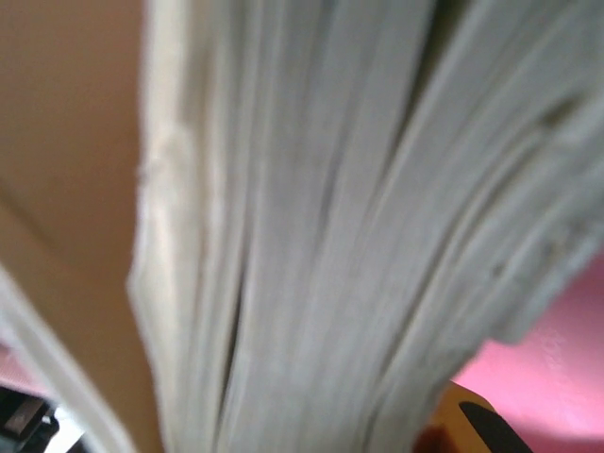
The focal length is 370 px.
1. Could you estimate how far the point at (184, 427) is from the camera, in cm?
Approx. 5.6cm
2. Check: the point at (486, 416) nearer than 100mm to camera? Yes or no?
Yes
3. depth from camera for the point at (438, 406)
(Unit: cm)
Approx. 6.0cm
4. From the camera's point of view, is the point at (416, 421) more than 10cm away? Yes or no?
No
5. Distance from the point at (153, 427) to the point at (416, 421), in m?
Approx. 0.041m
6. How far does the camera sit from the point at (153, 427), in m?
Approx. 0.057m
